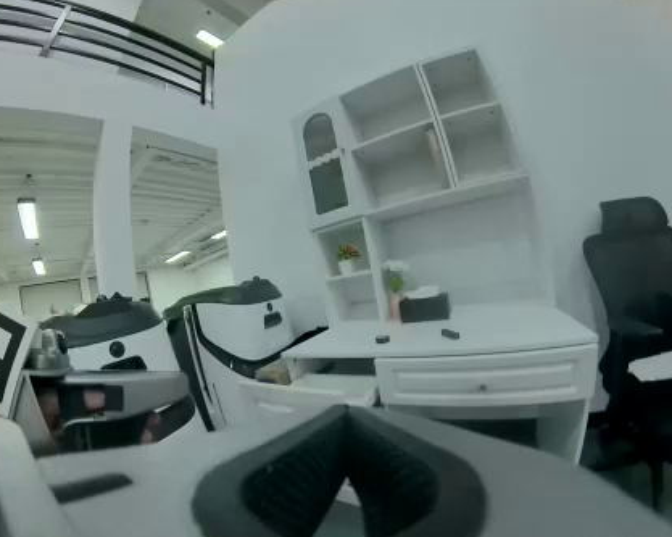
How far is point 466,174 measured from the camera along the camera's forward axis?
1.039 metres

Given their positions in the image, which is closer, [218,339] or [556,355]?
[556,355]

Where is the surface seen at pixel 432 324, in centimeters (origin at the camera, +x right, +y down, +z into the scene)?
(37.6, 21.8, 88.3)

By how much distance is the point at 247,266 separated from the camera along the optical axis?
186.1cm

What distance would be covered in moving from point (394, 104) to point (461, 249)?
853 millimetres

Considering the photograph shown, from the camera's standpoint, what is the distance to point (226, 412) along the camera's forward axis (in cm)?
107.6

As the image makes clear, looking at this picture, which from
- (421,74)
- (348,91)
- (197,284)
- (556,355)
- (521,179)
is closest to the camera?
(556,355)

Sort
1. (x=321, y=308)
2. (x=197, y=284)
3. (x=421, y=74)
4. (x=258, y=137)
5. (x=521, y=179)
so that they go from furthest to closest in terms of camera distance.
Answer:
1. (x=197, y=284)
2. (x=258, y=137)
3. (x=321, y=308)
4. (x=421, y=74)
5. (x=521, y=179)

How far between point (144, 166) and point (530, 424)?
11.735ft

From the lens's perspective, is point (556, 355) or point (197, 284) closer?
point (556, 355)

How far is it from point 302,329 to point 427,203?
1131 millimetres

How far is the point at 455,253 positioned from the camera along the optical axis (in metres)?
1.110

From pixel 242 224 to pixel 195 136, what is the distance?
3.003 feet

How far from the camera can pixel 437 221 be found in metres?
1.145

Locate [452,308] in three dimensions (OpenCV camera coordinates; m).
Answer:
(0.560, 0.190, 1.085)

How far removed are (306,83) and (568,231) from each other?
1773 millimetres

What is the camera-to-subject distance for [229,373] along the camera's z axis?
1.081 m

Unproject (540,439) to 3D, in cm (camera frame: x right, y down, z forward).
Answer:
(104.5, 86.4, 82.5)

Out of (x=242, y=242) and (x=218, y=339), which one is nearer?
(x=218, y=339)

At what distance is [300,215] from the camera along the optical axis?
156.9 centimetres

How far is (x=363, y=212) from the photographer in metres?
1.069

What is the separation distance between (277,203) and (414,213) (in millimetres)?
943

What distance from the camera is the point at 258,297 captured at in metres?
1.264
